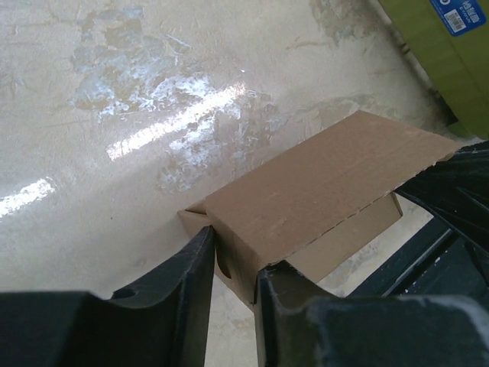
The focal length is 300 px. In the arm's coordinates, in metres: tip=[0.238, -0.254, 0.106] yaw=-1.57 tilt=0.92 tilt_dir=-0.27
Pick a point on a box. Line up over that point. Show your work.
Box: at (318, 200)
Going straight down, the gripper lands at: (197, 220)
Offset right in the image ≈ 0.025 m
Offset up in the image ≈ 0.018 m
Image right, in the arm's axes = (cos(yaw), sin(yaw)) = (cos(-1.57), sin(-1.57)) = (0.001, -1.000)
Image up, in the arm's axes = (-sin(yaw), cos(yaw)) = (1.000, 0.001)
Move = offset right · image right + offset up · image up = 0.025 · (0.001, -1.000) + 0.018 · (1.000, 0.001) = (0.018, -0.025) m
New position = tip + move = (0.238, -0.254) + (0.018, -0.025) = (0.256, -0.279) m
Distance to move = √(0.018² + (-0.025)²) = 0.031 m
Lined up to begin with (within 0.02 m)? 0.031 ≥ 0.02, so no
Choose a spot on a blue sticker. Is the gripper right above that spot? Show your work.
Blue sticker: at (462, 15)
Going straight down, the gripper lands at: (197, 220)
Offset right in the image ≈ 0.196 m
Offset up in the image ≈ 0.165 m
Image right, in the arm's axes = (cos(yaw), sin(yaw)) = (cos(-1.57), sin(-1.57)) = (0.001, -1.000)
Image up, in the arm's axes = (-sin(yaw), cos(yaw)) = (1.000, 0.001)
Move = offset right · image right + offset up · image up = 0.196 · (0.001, -1.000) + 0.165 · (1.000, 0.001) = (0.165, -0.196) m
New position = tip + move = (0.238, -0.254) + (0.165, -0.196) = (0.403, -0.450) m
Distance to move = √(0.165² + (-0.196)²) = 0.256 m
Lined up (within 0.02 m)? 0.256 ≥ 0.02, so no
